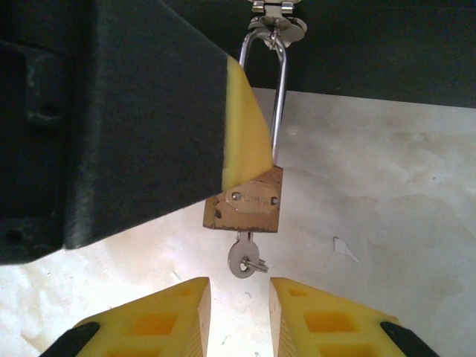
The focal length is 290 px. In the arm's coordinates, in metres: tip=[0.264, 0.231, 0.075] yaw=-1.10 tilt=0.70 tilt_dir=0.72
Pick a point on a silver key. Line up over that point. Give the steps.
Silver key: at (245, 262)
Where the gripper would land: (264, 274)
Gap right in the picture ~ -0.001 m
Gap up in the picture ~ 0.009 m
Picture right, in the arm's axes = (cos(yaw), sin(yaw)) = (cos(-1.10), sin(-1.10)) = (0.454, -0.891)
Picture up, in the arm's axes = (-sin(yaw), cos(yaw)) = (0.891, 0.454)
Move = gap right * picture right + gap up * picture up = -0.001 * (0.454, -0.891) + 0.009 * (0.891, 0.454) = (0.008, 0.005) m
Target = tip + move = (0.264, 0.231) + (0.008, 0.005) = (0.272, 0.236) m
Length of the move = sqrt(0.008**2 + 0.005**2) = 0.009 m
Lined up before the move (within 0.02 m)? 0.009 < 0.02, so yes
